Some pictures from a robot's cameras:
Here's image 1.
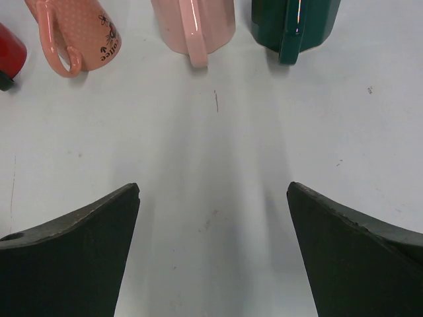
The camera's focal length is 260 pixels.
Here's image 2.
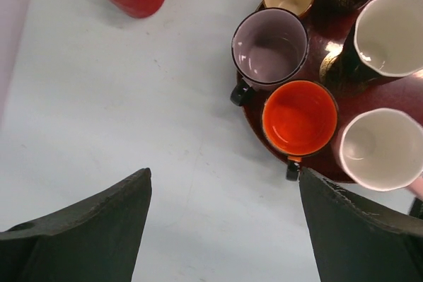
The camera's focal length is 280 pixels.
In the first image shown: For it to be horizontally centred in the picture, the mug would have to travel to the right.
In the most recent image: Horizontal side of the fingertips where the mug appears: right
